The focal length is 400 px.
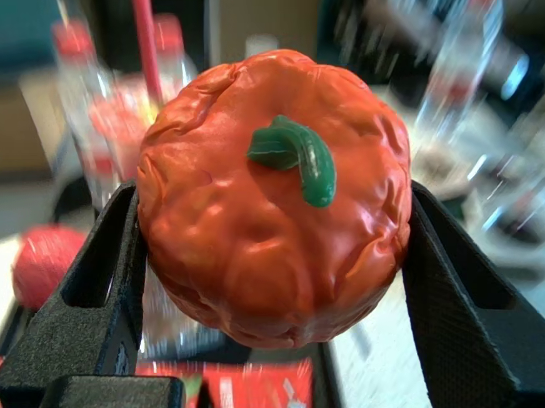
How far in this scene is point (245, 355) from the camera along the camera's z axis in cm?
35.5

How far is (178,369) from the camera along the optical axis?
336mm

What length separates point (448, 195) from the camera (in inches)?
19.33

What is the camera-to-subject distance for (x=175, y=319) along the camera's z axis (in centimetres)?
35.1

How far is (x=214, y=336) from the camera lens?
1.166 feet
